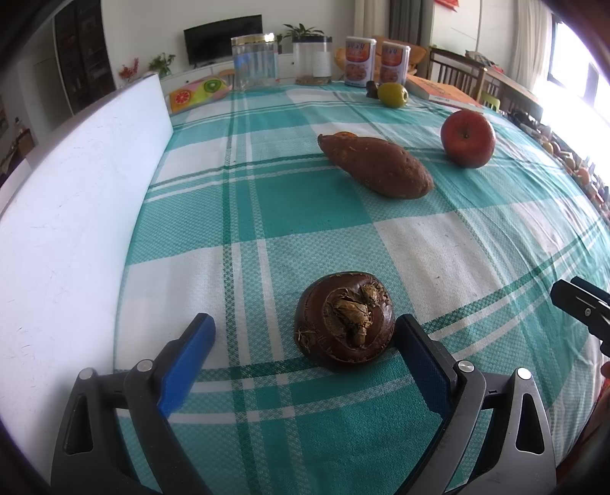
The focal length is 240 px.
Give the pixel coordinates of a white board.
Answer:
[73,213]

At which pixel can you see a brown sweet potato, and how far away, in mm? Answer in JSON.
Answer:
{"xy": [376, 166], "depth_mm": 154}

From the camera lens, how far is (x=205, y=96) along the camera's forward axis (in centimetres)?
33.6

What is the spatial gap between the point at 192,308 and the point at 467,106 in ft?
2.14

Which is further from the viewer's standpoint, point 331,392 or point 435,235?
point 435,235

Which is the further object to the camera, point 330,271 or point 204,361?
point 330,271

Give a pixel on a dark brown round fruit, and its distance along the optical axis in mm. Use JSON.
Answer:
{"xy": [344, 321], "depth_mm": 92}

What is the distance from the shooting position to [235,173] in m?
0.20

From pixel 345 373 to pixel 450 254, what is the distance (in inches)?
4.13

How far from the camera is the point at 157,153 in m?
0.22

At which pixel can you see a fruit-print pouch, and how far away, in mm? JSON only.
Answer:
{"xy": [198, 90], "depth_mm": 330}

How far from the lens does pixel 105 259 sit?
114 millimetres

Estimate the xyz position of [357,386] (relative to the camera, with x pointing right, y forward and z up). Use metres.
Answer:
(0.026, 0.095, -0.063)

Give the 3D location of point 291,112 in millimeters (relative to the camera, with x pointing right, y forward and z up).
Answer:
(-15, 289, 196)

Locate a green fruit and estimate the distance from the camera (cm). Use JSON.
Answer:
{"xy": [393, 94], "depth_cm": 29.6}

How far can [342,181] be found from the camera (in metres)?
0.18

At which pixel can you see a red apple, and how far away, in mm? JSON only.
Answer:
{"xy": [468, 138], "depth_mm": 177}

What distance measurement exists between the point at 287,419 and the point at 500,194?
28.2 cm

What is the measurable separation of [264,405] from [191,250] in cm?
10.5

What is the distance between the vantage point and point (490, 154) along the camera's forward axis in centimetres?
17.3

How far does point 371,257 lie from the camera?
0.14 metres

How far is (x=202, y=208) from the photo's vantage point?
6.60 inches

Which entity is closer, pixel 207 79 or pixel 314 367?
pixel 314 367
